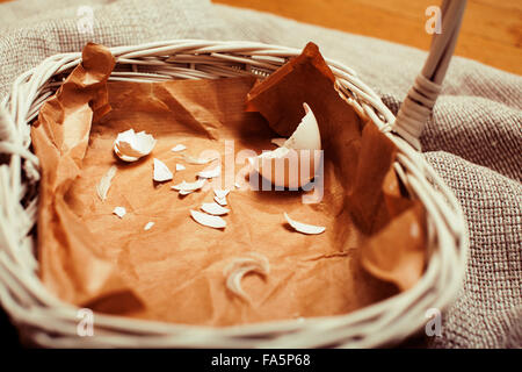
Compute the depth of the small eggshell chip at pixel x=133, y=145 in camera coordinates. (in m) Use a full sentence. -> The small eggshell chip at pixel x=133, y=145 sits 0.365 meters from the camera.
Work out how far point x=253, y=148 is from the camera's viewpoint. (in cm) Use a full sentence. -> Along the camera's viewing axis, point x=253, y=148 is 38.7 centimeters out.
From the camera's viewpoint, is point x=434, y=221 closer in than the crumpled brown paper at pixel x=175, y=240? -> yep
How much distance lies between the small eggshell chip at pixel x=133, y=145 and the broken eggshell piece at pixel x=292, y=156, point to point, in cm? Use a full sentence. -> Going straight from the small eggshell chip at pixel x=133, y=145 to the broken eggshell piece at pixel x=292, y=156 covers 10.0 centimeters.
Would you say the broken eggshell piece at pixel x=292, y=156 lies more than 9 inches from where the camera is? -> yep
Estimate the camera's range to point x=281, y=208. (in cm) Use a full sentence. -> In this image, the depth of point x=281, y=208 is roughly 35.2 centimeters.
